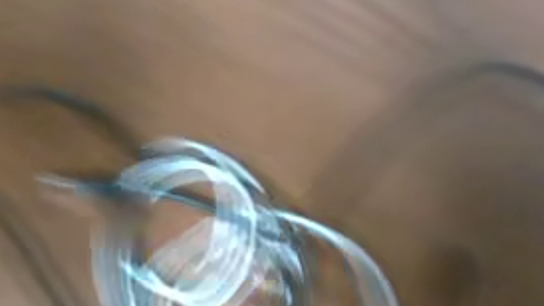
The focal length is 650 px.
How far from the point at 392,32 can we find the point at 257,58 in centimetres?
8.4

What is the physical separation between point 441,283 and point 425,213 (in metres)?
0.038

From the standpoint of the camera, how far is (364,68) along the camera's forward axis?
39.8cm

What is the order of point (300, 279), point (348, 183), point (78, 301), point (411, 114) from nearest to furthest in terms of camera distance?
point (78, 301) → point (300, 279) → point (348, 183) → point (411, 114)

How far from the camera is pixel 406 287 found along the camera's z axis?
0.348 meters

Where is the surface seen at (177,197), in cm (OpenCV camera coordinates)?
(-5.2, 2.4, 34.7)

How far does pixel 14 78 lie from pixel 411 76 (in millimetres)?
232

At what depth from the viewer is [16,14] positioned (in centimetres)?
37.7

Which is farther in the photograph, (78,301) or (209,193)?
(209,193)

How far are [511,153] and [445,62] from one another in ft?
0.212

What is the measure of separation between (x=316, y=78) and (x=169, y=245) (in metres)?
0.132

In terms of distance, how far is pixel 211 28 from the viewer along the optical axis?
393mm

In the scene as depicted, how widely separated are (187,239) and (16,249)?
91 millimetres

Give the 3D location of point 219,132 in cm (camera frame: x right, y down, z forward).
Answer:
(-3.1, -1.2, 36.6)

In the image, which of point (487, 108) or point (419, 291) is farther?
point (487, 108)

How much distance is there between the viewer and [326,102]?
0.385 metres

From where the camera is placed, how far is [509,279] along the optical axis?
0.359 m

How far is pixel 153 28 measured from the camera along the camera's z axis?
1.270 ft

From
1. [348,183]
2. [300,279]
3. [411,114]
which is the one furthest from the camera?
[411,114]

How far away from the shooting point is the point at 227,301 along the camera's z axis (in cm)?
32.8

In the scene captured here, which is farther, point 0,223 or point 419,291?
point 419,291

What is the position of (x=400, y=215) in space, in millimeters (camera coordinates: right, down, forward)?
(66, 34, 363)

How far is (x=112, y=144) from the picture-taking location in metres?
0.353
